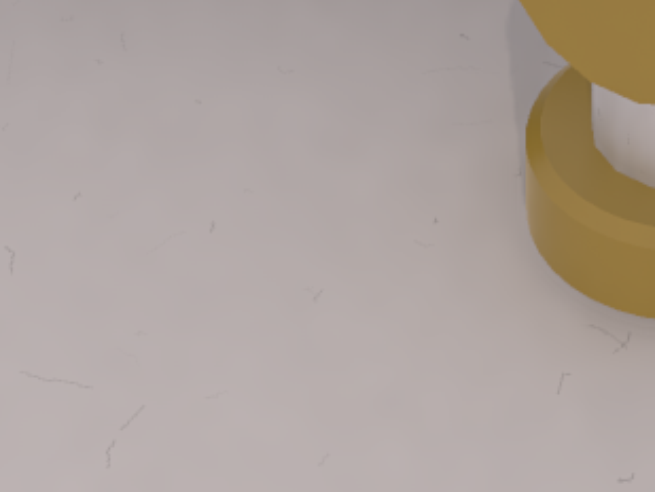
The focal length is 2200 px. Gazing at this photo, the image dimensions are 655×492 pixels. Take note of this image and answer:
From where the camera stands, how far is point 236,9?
27.06 inches

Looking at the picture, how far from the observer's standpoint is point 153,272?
61.5 centimetres

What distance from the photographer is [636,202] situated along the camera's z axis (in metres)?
0.571

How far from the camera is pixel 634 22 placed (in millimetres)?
522

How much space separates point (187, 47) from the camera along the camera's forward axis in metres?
0.677

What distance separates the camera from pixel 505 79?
2.154 feet

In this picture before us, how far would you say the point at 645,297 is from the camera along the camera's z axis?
580 mm
